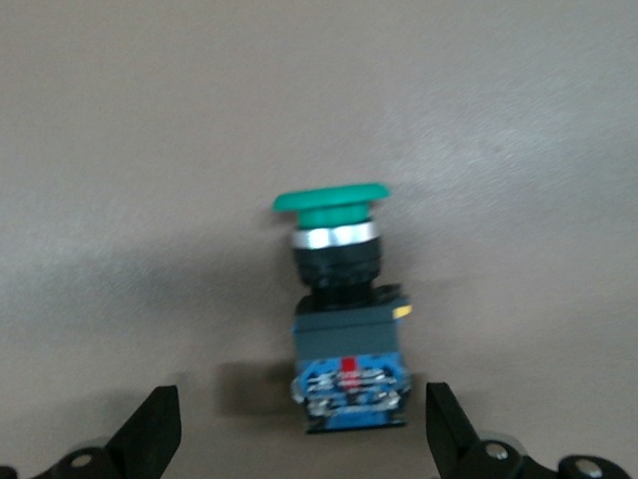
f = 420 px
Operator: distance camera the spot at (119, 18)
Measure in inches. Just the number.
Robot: 6.3
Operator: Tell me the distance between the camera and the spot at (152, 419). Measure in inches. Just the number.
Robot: 5.0
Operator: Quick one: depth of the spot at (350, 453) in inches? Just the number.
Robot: 6.4
